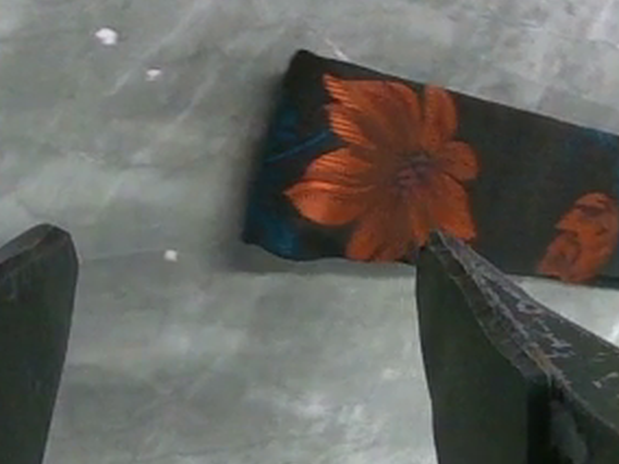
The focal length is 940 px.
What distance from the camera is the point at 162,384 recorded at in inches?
7.55

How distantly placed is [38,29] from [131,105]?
0.86 inches

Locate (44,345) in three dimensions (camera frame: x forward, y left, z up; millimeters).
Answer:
(133, 37, -16)

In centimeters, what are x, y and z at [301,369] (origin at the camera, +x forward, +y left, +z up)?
(20.6, 0.2, -2.9)

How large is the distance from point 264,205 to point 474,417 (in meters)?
0.080

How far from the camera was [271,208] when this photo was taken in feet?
0.583

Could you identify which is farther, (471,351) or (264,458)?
(264,458)

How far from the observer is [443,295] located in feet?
0.416

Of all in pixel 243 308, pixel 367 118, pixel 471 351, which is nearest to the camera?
pixel 471 351

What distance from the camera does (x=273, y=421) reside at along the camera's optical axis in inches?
8.17

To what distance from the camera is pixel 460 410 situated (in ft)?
0.384

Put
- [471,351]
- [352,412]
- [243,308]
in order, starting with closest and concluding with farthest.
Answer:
[471,351]
[243,308]
[352,412]

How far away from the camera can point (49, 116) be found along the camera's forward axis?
16.2 cm

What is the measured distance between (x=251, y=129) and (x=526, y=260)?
0.065 metres

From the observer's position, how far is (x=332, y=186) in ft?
0.566

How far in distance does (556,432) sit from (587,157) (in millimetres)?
133

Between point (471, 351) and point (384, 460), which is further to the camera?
point (384, 460)

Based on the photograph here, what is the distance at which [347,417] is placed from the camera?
21.6 centimetres

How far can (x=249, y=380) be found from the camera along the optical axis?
7.91 inches

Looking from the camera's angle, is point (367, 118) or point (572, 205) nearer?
point (367, 118)

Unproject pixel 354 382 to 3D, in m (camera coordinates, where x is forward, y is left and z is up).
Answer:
(0.214, -0.010, -0.033)

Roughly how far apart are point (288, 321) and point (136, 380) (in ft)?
0.111
